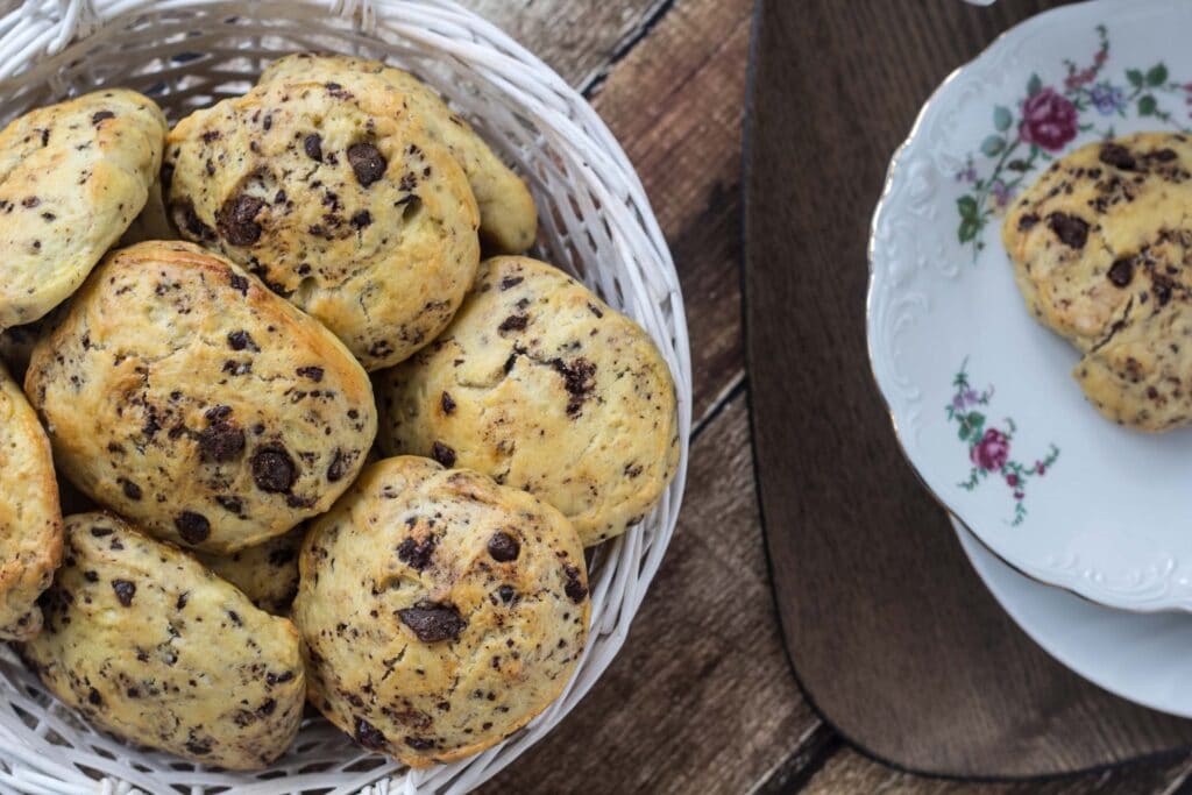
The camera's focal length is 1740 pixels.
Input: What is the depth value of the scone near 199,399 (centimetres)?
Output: roughly 40.4 centimetres
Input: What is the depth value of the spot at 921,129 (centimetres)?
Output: roughly 52.9 centimetres
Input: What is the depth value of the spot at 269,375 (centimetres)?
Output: roughly 40.4 centimetres
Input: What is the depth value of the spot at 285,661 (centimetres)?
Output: roughly 41.9 centimetres
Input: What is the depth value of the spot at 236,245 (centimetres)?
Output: roughly 42.4 centimetres
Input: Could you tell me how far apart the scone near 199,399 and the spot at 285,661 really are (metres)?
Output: roughly 0.067 metres
